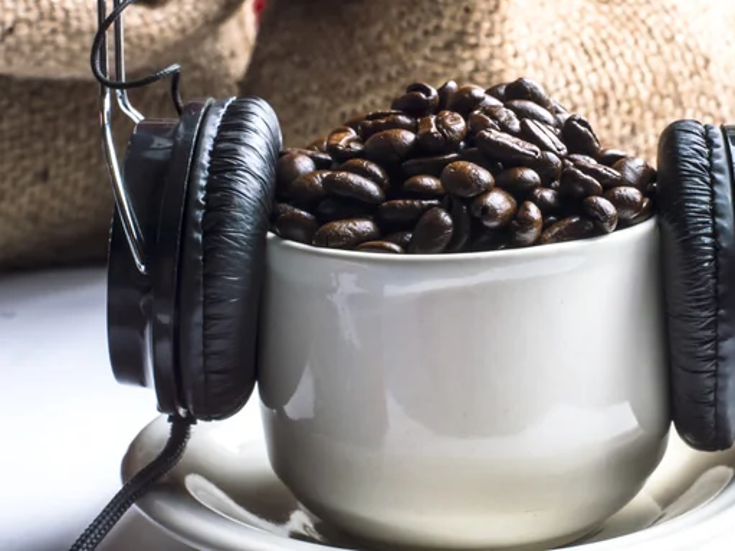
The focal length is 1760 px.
- Next, the distance between the cup rim at column 466, row 258 and the pile of roasted coffee beans at column 459, row 176. Report lengths in millimeters. Spell it out.
- eighteen millimetres
- Report the depth value at the padded ear cushion at column 702, row 285. Report lengths in millimeters. Spell it out.
- three hundred thirty-eight millimetres
- What depth does the camera see the pile of roasted coffee beans at, in millimeters? Spell it out.
- three hundred thirty-six millimetres
- What's the camera's distance to the coffee bean at column 507, row 148, in millimeters? Spell it out.
- three hundred forty-three millimetres
- What is the Euclidean distance between the surface at column 311, row 222 and the surface at column 416, row 192, in millimeters? Spell it out.
- twenty-two millimetres
- Give me the range from the camera to the cup rim. Report lengths in millimeters. Spell it out.
- three hundred twenty-seven millimetres
